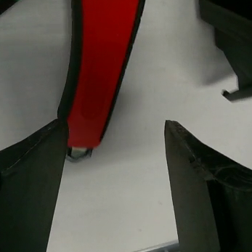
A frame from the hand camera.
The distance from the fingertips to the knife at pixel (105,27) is 5 centimetres.
